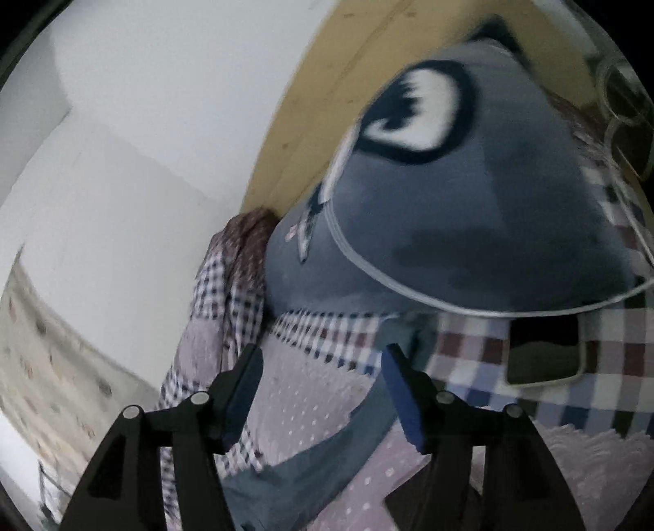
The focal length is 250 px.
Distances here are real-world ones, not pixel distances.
Q: Distance from point <141, 291> to point <436, 119>?
A: 1427 millimetres.
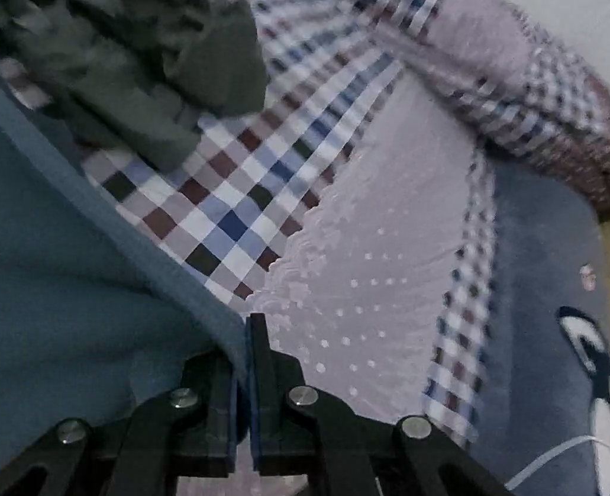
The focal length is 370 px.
Q: Distance from point <468, 235> to point <415, 51>?
A: 402 millimetres.
